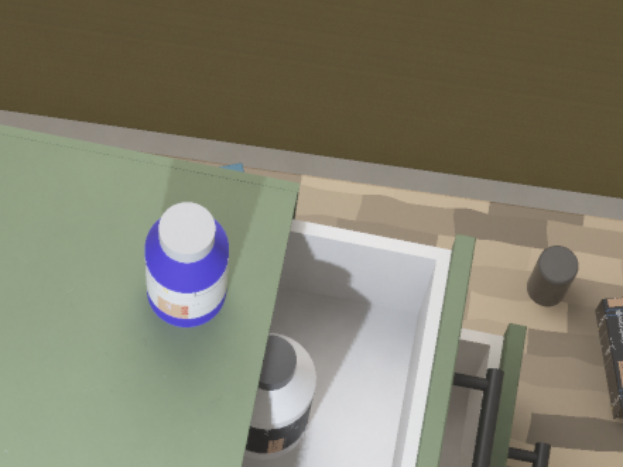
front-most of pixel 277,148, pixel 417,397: Pixel 417,397
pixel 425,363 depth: 1.129 metres
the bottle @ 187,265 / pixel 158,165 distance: 0.125 metres
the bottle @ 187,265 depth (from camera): 1.024 metres
